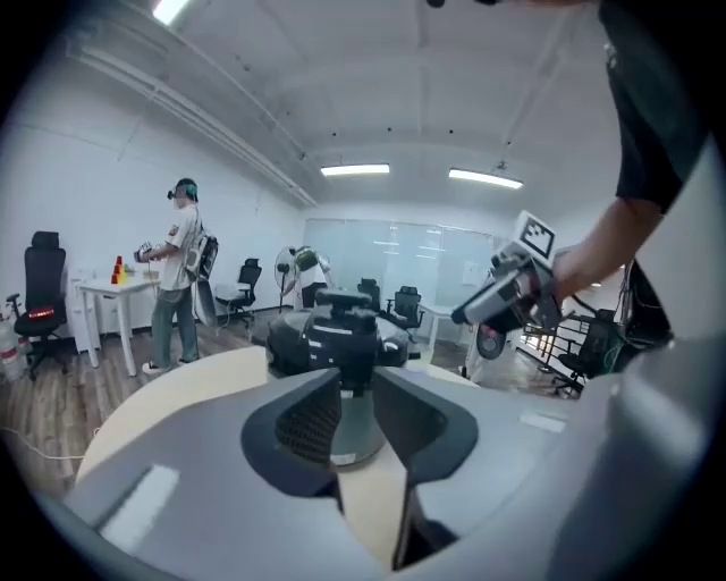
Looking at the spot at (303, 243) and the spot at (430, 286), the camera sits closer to the spot at (430, 286).
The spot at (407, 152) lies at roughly 10ft from the camera.
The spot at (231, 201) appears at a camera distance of 8ft.
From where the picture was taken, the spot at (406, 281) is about 12ft away.
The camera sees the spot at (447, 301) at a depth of 12ft.
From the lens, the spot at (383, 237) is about 13ft away.
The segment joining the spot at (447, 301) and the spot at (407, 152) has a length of 11ft.
